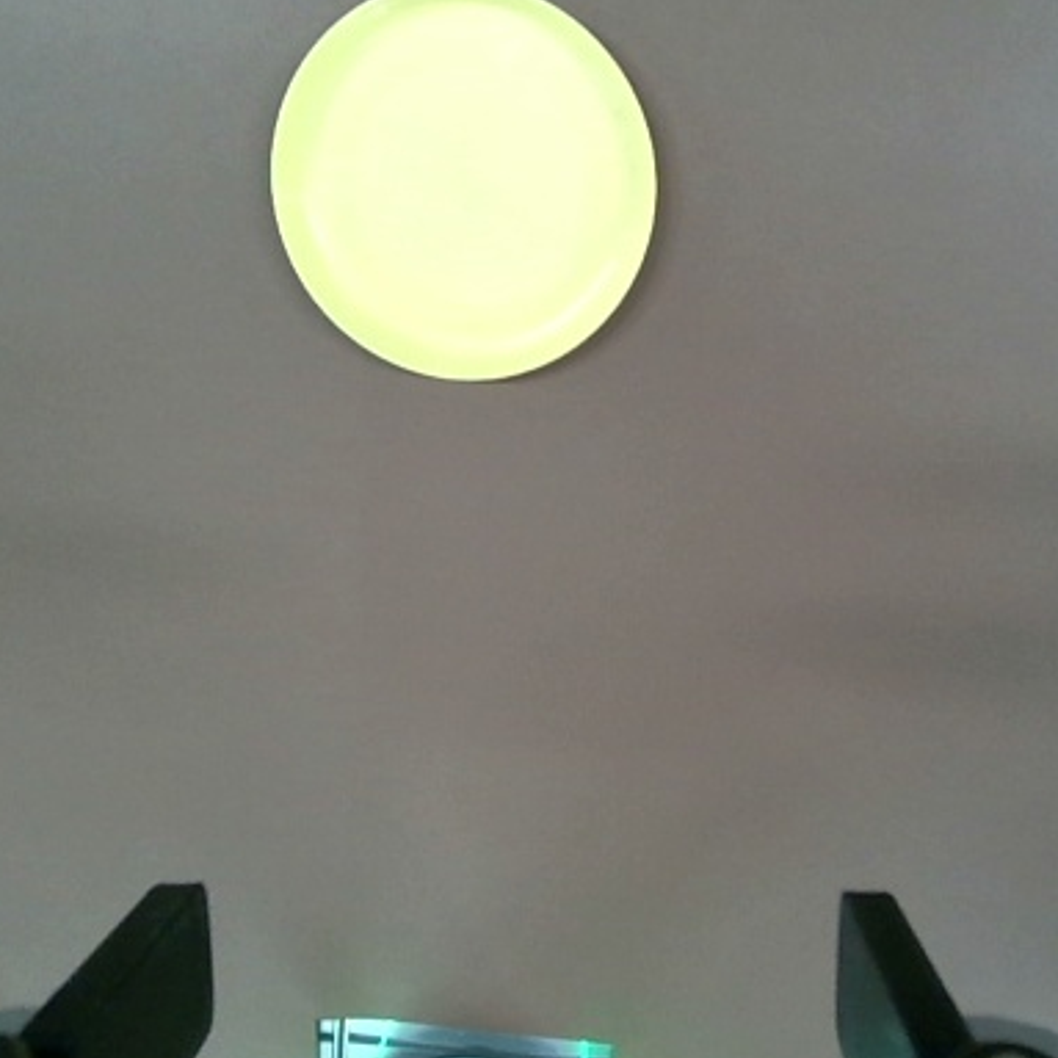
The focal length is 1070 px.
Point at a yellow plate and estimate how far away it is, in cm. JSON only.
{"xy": [462, 172], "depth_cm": 52.1}
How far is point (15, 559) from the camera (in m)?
0.594
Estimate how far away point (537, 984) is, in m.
0.679
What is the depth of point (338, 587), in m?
0.595
